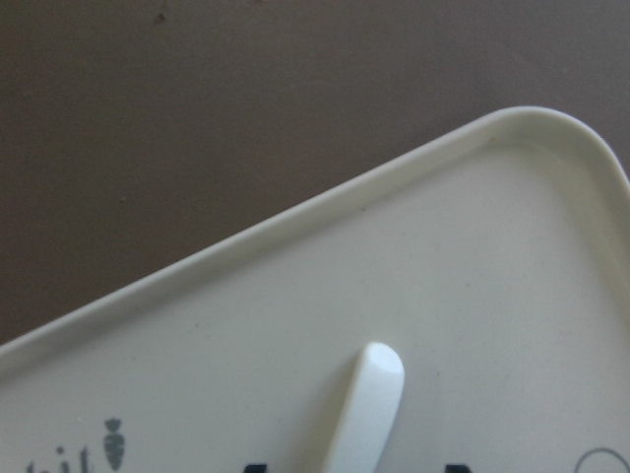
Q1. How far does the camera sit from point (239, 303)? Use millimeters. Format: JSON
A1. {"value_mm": 158}

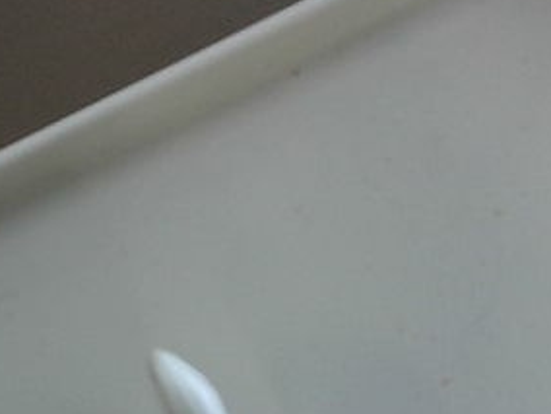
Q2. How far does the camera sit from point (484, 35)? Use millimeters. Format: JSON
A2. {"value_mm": 174}

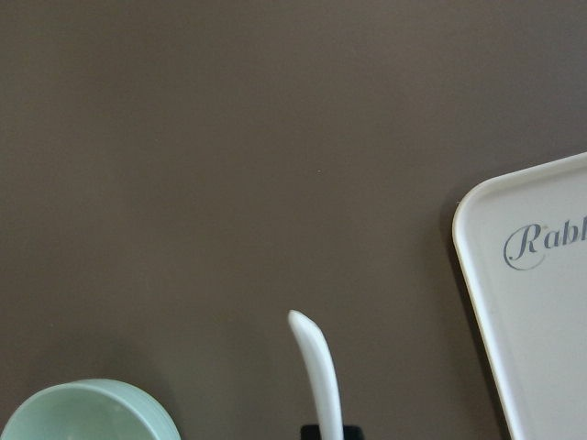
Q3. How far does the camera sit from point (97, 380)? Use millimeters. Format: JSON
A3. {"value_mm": 298}

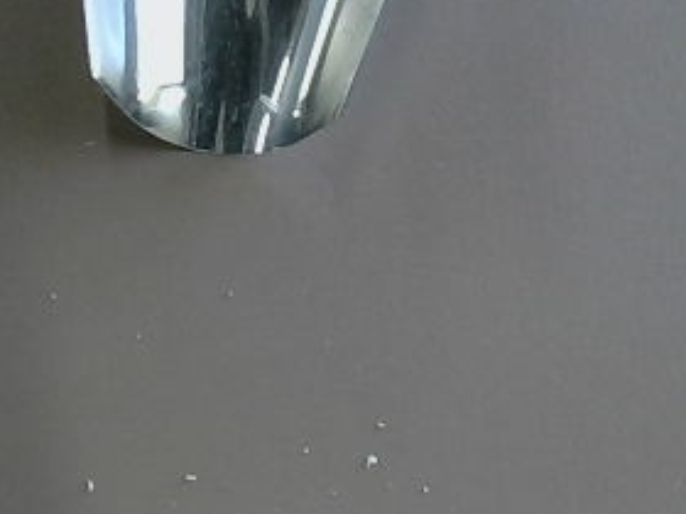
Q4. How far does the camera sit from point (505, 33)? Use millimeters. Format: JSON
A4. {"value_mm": 331}

